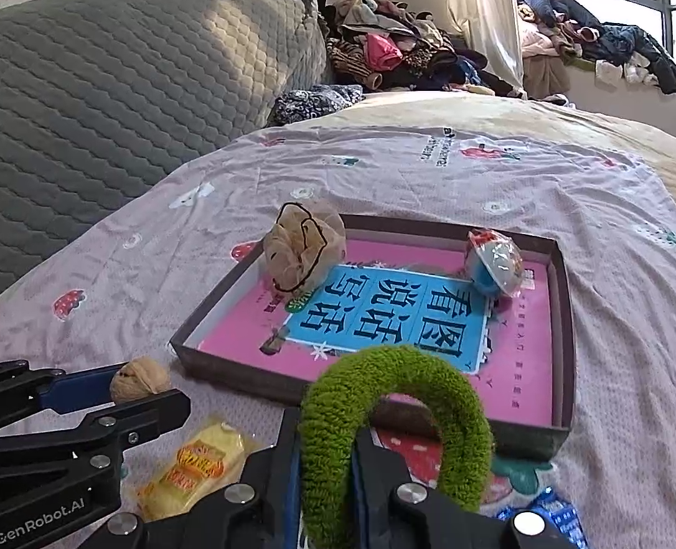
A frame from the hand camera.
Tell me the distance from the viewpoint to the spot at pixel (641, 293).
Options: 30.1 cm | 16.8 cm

30.1 cm

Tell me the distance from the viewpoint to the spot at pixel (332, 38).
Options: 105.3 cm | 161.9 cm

161.9 cm

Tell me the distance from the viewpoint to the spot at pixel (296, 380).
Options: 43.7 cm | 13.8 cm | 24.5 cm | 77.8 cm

24.5 cm

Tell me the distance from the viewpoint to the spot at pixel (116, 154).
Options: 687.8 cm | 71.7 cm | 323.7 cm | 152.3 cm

71.7 cm

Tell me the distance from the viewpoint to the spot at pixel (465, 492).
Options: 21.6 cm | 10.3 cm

10.3 cm

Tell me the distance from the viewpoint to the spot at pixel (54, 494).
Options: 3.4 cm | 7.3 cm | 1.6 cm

7.3 cm

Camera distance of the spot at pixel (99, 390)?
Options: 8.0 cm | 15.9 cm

15.9 cm

